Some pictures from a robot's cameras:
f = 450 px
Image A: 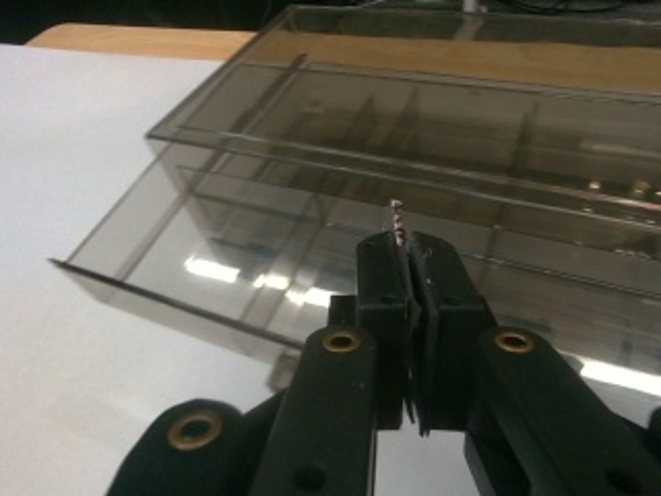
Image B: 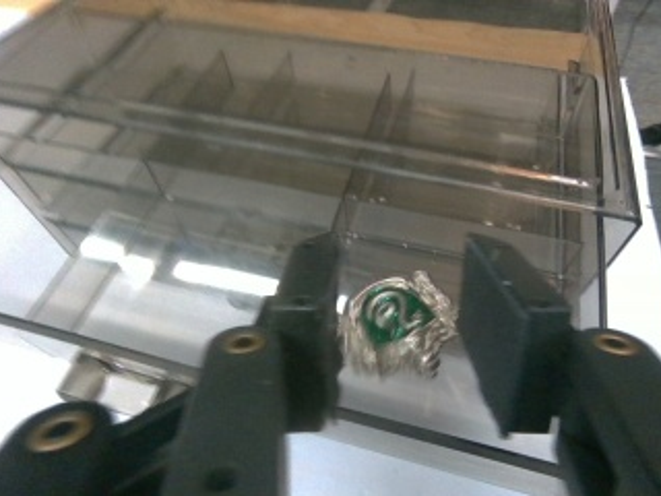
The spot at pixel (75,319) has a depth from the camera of 227 mm.
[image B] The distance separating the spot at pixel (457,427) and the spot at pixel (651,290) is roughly 119 mm.
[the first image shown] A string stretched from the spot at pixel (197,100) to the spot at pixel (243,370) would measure 138 mm.
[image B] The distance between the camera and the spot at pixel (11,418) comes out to 200 mm.
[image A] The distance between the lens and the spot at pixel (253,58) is 243 mm.
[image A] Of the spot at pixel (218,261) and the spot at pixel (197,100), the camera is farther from the spot at pixel (218,261).
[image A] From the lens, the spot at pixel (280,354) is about 143 mm away.
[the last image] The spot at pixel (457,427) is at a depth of 180 mm.
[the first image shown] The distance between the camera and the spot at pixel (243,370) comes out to 239 mm.
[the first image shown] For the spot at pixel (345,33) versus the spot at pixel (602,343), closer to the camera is the spot at pixel (602,343).
